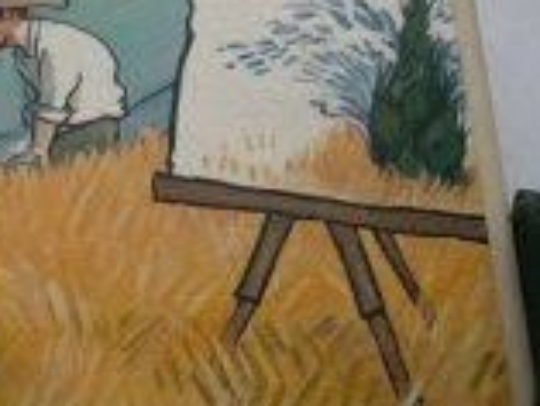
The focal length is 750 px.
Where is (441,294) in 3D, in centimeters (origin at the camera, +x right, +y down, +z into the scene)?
(1.9, 1.0, 9.0)

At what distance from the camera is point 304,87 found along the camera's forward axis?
94 millimetres

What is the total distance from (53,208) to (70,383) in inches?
0.80

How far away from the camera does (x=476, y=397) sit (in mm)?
88

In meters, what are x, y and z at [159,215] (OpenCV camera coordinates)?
(-0.013, 0.001, 0.088)

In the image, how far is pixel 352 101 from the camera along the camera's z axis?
95 millimetres

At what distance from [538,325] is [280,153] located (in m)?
0.034

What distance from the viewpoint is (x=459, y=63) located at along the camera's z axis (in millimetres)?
98

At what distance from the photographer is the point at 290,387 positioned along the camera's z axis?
85mm

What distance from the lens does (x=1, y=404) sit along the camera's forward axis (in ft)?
0.263

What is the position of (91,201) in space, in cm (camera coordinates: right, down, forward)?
(-2.1, 0.0, 8.7)

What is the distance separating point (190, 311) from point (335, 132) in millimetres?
28

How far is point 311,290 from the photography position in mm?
88

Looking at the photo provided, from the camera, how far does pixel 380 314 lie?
0.291 feet

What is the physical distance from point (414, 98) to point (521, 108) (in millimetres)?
242

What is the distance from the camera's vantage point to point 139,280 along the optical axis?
3.36 inches
